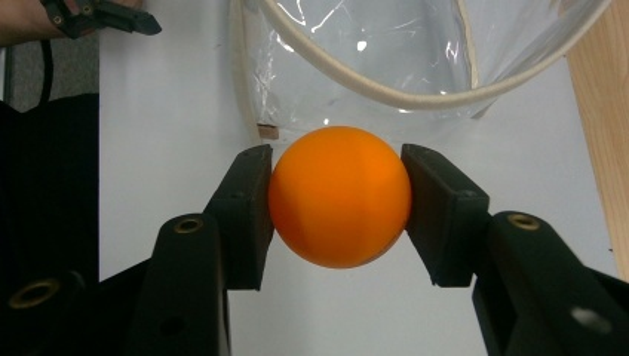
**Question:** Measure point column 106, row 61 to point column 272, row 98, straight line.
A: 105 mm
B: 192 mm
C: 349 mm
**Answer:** B

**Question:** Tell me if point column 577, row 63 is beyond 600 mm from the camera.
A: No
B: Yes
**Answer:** A

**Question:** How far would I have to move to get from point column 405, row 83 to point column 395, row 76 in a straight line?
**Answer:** 13 mm

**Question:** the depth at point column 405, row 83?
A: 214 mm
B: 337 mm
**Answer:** B

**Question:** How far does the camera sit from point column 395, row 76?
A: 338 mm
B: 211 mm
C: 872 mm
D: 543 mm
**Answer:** A

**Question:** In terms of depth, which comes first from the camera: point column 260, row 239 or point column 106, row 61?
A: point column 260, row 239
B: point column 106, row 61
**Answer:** A

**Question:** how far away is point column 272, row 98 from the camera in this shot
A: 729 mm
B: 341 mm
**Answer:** B

